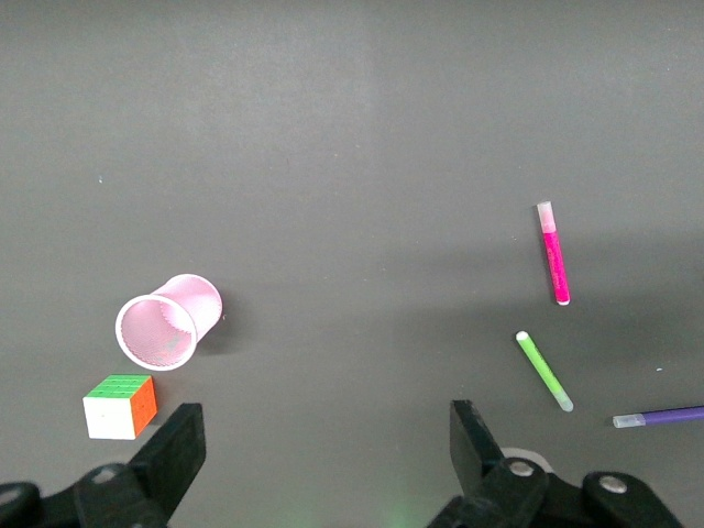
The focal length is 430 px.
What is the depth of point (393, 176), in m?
0.51
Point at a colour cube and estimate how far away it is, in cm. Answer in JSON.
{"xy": [121, 406], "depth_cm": 53.8}
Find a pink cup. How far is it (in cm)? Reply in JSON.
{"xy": [160, 327], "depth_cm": 53.5}
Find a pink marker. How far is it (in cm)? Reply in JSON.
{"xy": [548, 226], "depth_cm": 50.5}
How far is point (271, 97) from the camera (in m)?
0.49
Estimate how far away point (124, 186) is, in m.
0.52
